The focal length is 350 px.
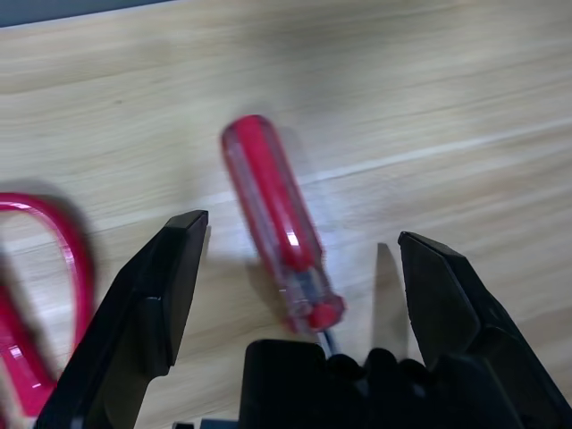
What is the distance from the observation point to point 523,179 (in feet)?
0.447

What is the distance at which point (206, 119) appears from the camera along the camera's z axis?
0.483 feet

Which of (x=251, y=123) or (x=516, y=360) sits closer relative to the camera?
(x=516, y=360)

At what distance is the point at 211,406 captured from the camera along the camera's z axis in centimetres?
12.7

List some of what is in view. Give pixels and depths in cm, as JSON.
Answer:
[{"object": "slim red-handled screwdriver", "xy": [278, 223], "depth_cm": 12.5}]

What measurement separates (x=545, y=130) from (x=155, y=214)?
0.159 metres

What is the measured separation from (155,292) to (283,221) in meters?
0.057

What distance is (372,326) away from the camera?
130 millimetres

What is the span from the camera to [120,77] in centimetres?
15.3

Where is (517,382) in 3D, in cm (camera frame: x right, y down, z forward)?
(4.6, 3.3, 7.0)

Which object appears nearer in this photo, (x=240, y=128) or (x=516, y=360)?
(x=516, y=360)

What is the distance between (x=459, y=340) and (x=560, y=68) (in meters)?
0.130

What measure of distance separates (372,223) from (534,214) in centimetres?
6.2

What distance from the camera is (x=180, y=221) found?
0.359 ft

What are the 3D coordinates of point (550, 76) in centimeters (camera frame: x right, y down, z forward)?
(10.9, -5.8, 14.3)

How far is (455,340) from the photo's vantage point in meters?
0.085

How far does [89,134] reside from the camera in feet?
0.486
